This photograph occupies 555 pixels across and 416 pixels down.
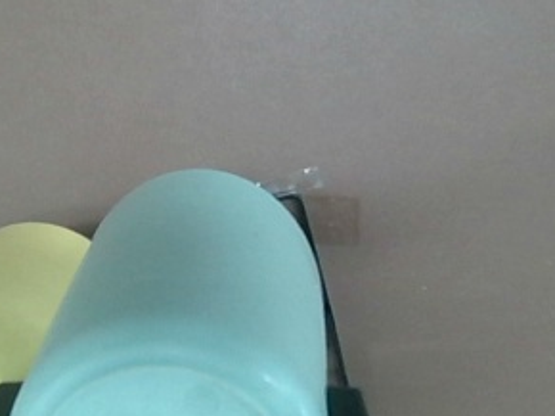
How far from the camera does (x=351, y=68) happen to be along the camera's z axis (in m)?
0.350

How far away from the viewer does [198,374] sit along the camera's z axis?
0.402 ft

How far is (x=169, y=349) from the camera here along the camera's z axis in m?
0.123

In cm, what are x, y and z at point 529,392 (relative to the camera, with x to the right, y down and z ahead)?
(12.2, 8.9, 37.6)

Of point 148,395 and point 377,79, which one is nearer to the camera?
point 148,395

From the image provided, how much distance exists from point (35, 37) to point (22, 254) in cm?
13.5

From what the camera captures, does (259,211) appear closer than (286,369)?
No

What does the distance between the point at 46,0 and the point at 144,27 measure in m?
0.049

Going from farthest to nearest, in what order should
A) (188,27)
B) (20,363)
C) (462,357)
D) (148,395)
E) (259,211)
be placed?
(462,357) → (188,27) → (20,363) → (259,211) → (148,395)

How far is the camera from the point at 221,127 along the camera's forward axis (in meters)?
0.353

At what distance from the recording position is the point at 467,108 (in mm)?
355

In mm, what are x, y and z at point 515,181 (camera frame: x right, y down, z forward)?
(113, -13, 360)

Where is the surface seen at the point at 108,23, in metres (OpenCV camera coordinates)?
(-0.081, -0.088, 0.344)

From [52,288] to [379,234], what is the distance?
172 mm

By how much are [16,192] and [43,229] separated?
0.094 metres

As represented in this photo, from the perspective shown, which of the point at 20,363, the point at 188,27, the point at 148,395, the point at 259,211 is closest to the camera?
the point at 148,395

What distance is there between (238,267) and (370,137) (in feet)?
0.698

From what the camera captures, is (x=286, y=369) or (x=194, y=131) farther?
(x=194, y=131)

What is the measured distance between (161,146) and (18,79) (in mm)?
77

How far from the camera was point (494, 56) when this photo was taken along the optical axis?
0.351 meters

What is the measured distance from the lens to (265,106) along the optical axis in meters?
0.352

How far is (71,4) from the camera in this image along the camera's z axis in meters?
0.342

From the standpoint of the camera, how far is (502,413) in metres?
0.377
